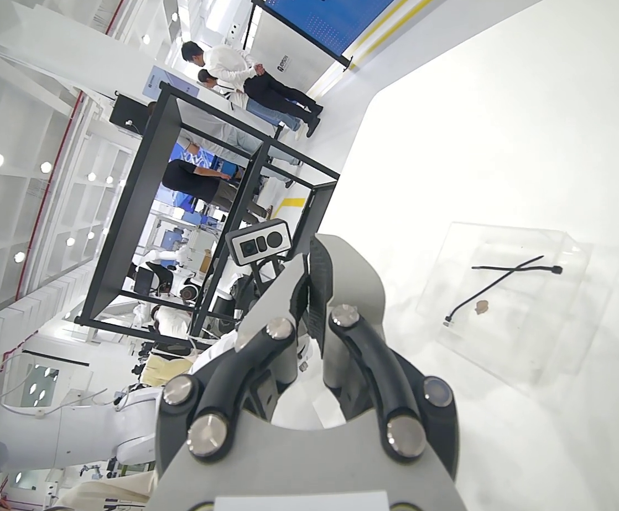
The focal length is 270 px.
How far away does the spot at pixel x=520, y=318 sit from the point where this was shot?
Around 0.202 meters
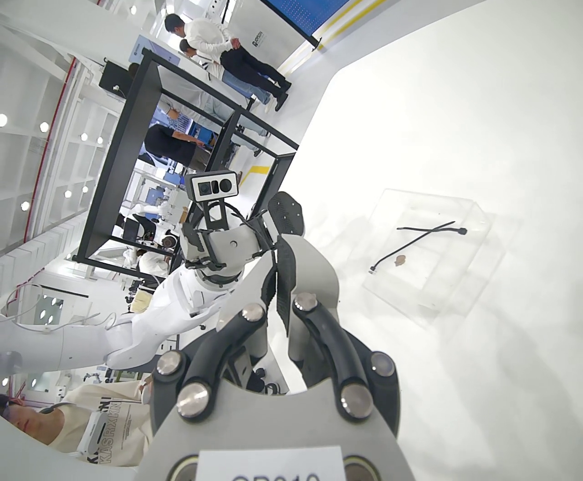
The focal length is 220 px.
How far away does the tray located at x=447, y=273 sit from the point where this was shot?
Around 0.197 meters
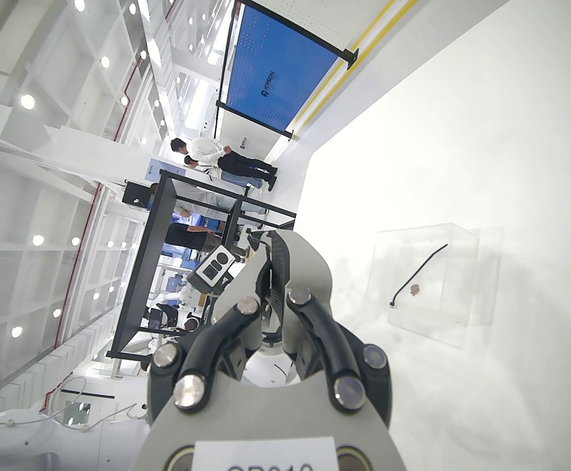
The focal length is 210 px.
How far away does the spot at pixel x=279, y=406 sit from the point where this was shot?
Around 0.061 meters
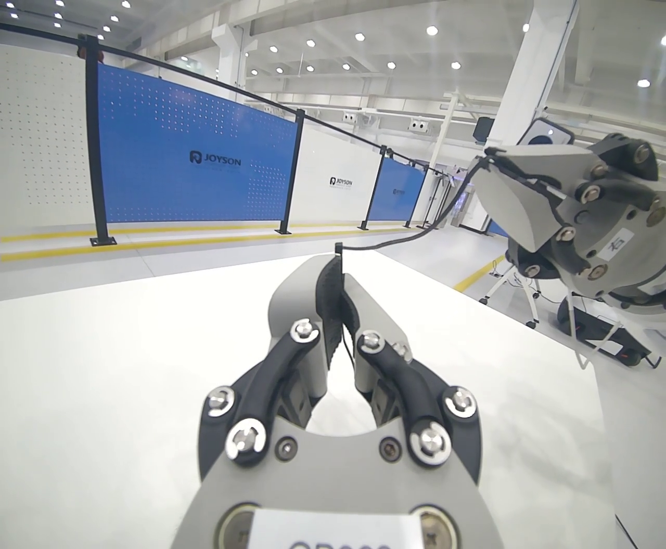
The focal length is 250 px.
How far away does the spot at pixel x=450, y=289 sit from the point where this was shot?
Around 0.614 meters
